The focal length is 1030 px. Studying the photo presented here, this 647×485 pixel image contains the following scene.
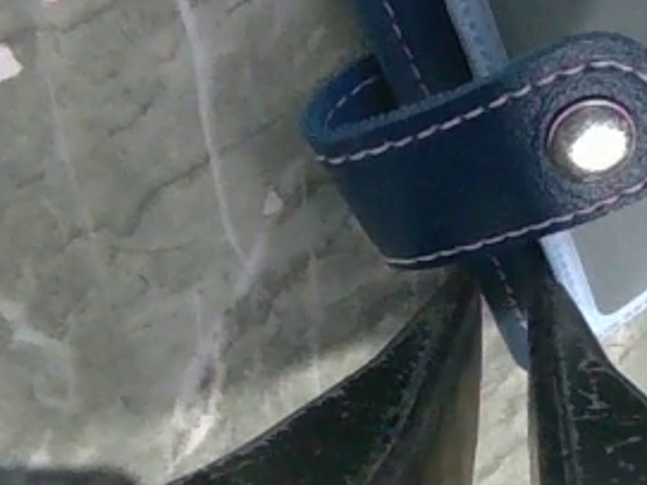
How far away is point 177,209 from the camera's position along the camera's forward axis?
0.13m

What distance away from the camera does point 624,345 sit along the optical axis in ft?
0.57

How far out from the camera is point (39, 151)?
11.6 centimetres

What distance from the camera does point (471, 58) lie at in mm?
115

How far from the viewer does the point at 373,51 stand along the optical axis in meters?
0.12

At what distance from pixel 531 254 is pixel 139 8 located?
55 mm

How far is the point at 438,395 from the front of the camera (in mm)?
108

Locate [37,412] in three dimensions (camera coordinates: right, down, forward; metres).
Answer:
(-0.033, 0.020, 0.135)

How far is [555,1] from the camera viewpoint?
11.5 cm

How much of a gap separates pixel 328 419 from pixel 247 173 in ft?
0.14

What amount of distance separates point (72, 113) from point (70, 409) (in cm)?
4.1

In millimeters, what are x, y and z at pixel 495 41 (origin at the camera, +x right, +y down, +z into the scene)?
(19, -23, 114)

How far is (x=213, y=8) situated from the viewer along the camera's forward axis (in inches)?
4.48

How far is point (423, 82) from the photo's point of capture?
115 millimetres

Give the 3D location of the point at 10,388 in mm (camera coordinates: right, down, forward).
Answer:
(-35, 17, 132)

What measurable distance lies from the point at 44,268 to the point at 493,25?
0.06 metres

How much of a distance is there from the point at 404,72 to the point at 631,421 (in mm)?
46
